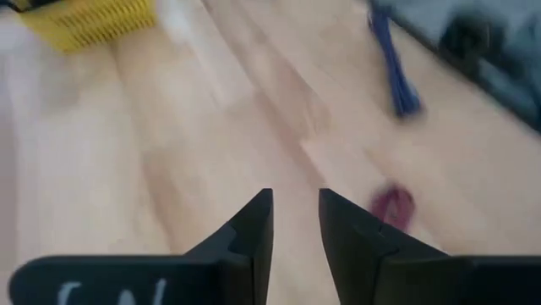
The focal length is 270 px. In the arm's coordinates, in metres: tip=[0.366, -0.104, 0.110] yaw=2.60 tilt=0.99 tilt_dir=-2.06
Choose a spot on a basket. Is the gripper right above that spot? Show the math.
Basket: pixel (76, 24)
Spot straight below the gripper: (300, 272)
Offset right in the picture ≈ -0.251 m
Offset up in the picture ≈ 0.268 m
Picture right, in the arm's axes = (cos(yaw), sin(yaw)) = (cos(2.60), sin(2.60)) = (-0.857, 0.516)
Picture up, in the arm's axes = (-sin(yaw), cos(yaw)) = (-0.516, -0.857)
Move = offset right × picture right + offset up × picture up = -0.251 × (-0.857, 0.516) + 0.268 × (-0.516, -0.857) = (0.077, -0.359) m
Target = tip + move = (0.366, -0.104) + (0.077, -0.359) = (0.443, -0.463) m
Length of the move = √(0.077² + (-0.359)²) = 0.367 m
Lined up (within 0.02 m)? 0.367 ≥ 0.02, so no
